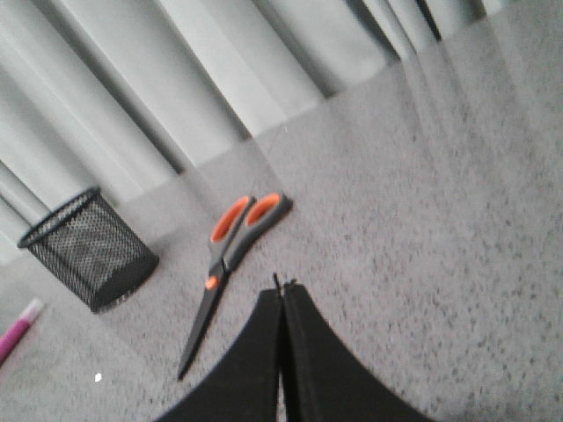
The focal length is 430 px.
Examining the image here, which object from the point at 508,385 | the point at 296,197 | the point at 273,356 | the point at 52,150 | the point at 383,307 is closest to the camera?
the point at 273,356

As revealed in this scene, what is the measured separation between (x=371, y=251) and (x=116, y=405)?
0.627 feet

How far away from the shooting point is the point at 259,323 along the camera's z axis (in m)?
0.092

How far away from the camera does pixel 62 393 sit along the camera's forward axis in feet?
1.094

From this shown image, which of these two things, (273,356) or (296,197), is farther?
(296,197)

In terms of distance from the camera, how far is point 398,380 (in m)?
0.182

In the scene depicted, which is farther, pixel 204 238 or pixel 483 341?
pixel 204 238

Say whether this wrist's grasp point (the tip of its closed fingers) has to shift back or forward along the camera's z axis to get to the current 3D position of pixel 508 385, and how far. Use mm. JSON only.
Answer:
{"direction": "forward", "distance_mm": 39}

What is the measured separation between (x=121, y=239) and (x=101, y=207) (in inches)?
1.43

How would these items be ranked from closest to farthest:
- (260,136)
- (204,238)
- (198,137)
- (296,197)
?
(296,197) < (204,238) < (260,136) < (198,137)

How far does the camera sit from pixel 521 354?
162mm

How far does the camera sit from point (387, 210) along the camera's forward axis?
292 millimetres

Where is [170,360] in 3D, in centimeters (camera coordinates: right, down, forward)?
(-7.6, 10.6, 28.8)

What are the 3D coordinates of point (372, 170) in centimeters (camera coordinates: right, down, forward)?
(7.2, -2.5, 35.2)

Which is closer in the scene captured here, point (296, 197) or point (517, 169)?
point (517, 169)

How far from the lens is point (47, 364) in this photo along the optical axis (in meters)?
0.392

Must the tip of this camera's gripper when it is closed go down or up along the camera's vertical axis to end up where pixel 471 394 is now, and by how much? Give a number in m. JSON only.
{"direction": "down", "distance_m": 0.039}

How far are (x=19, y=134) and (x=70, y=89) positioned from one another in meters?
0.157

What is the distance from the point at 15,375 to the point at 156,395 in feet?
0.768

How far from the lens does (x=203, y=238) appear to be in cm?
43.5

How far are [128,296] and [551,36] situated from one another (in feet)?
1.476

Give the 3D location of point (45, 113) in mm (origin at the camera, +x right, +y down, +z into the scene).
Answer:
(-421, -155, 764)

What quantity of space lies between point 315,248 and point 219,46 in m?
0.416

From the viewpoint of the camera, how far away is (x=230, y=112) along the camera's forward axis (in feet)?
2.299

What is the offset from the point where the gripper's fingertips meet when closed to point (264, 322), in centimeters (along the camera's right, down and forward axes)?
(-0.5, -0.6, -2.5)

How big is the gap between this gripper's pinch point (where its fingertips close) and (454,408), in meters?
0.087

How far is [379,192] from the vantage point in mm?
317
